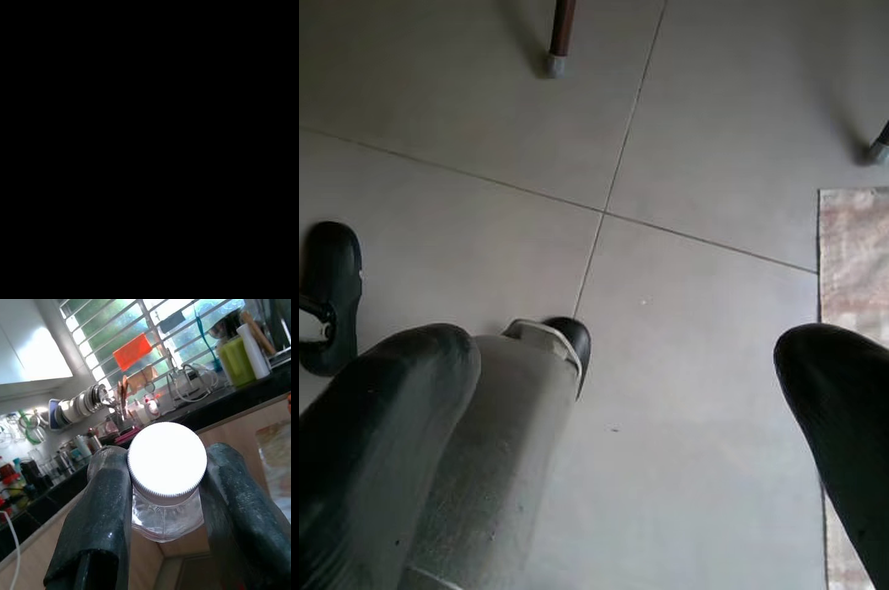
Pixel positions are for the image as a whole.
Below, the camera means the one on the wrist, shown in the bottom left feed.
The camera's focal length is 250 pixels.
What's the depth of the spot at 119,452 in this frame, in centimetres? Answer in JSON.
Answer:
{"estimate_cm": 9.0}
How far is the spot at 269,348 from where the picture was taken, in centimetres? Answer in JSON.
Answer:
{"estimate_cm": 97.0}
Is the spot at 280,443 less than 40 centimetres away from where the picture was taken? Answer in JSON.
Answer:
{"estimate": false}
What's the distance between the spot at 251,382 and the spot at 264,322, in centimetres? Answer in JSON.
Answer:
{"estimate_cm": 26.7}
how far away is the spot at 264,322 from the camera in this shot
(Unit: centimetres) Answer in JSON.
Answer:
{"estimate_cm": 103.3}
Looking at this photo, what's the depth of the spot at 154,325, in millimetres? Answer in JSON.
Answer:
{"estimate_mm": 1567}
